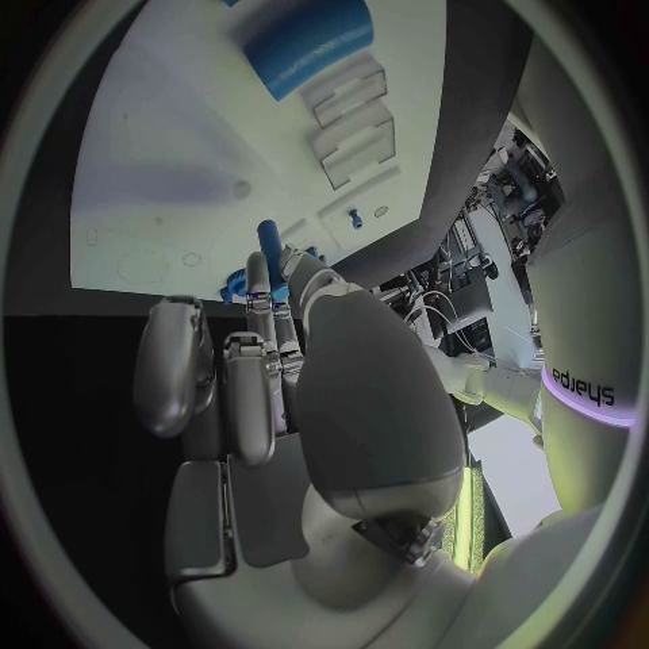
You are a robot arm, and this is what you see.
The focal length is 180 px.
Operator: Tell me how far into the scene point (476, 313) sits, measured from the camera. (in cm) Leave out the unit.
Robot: 116.8
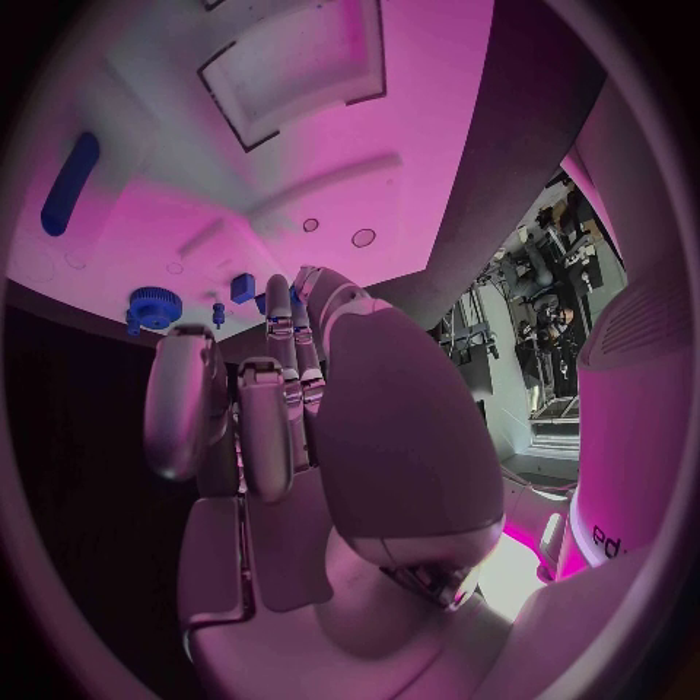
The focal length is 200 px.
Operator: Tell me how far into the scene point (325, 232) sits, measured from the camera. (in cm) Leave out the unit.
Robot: 14.8
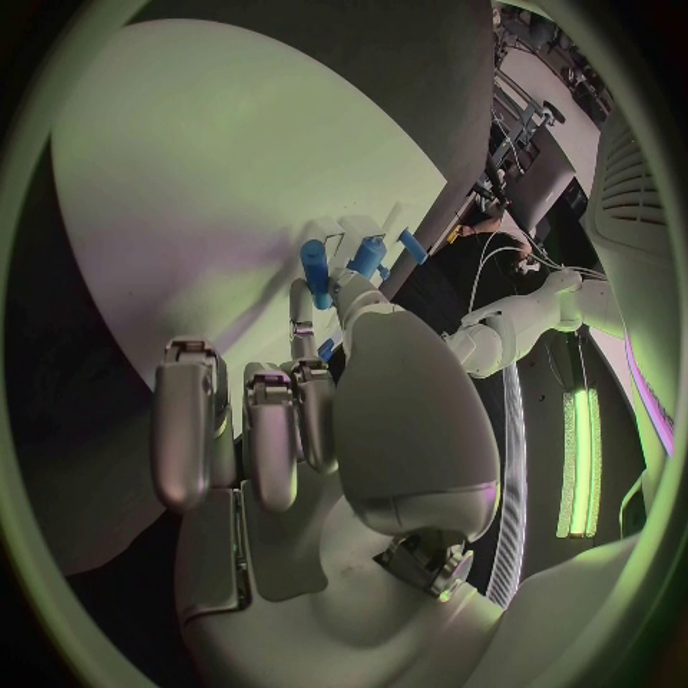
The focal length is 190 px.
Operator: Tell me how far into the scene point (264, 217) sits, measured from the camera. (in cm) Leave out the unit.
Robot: 7.7
